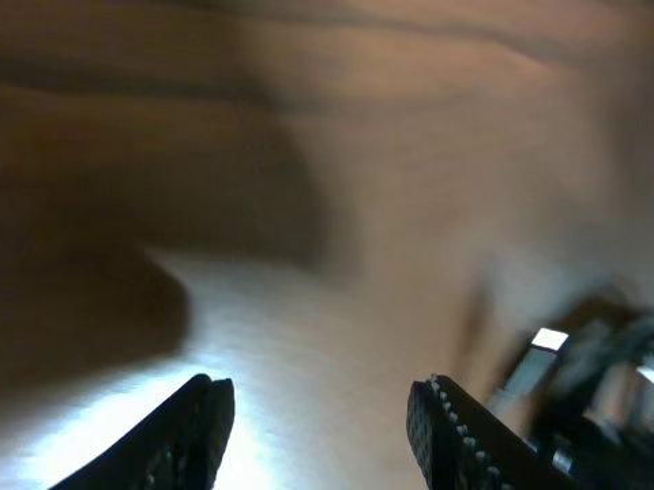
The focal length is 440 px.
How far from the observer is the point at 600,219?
0.589ft

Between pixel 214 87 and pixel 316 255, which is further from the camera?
pixel 316 255

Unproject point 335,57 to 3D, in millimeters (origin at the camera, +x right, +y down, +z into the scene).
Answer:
(2, -45, 106)

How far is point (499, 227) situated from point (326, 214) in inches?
2.68

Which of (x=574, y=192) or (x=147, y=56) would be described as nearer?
(x=147, y=56)

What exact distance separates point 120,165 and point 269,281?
1.70 inches

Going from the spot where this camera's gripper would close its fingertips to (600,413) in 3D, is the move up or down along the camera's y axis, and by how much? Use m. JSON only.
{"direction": "down", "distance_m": 0.038}

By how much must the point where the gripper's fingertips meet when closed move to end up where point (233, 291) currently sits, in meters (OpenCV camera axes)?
(-0.020, -0.022, 0.012)

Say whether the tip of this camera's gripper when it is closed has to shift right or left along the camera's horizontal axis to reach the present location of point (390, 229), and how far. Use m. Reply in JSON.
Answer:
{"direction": "right", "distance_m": 0.020}

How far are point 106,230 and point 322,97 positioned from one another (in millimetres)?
57

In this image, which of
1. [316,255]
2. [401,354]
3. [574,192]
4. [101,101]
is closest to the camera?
[101,101]

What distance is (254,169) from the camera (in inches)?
4.03

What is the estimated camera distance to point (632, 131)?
17.7cm

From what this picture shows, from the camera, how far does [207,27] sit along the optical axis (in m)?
0.090

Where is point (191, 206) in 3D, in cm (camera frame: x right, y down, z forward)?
(-3.0, -0.9, 9.7)

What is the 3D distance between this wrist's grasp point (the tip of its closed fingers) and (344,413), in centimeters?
4.3

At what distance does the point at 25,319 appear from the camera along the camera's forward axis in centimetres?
8.6

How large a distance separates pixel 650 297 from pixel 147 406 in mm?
233

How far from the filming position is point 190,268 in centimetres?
10.0

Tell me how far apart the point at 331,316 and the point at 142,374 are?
0.165ft

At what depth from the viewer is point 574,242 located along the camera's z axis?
0.571 ft

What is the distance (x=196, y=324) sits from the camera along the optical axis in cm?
10.4

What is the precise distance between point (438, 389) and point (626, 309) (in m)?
0.168

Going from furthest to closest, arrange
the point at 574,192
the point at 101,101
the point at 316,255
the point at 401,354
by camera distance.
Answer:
the point at 574,192 → the point at 401,354 → the point at 316,255 → the point at 101,101

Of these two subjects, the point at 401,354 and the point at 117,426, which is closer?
the point at 117,426

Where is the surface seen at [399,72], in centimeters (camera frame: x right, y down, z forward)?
(1.9, -4.5, 11.6)

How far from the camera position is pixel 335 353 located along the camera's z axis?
12.7cm
